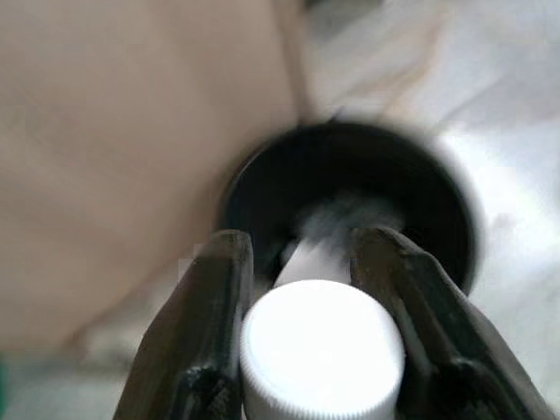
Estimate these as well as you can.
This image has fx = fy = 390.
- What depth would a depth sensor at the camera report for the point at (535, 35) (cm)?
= 79.4
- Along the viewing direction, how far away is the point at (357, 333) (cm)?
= 6.6
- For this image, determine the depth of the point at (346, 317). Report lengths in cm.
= 6.8
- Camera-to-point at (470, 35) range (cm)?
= 80.3
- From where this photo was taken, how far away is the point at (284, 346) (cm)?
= 6.4
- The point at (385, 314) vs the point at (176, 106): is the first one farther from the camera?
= no
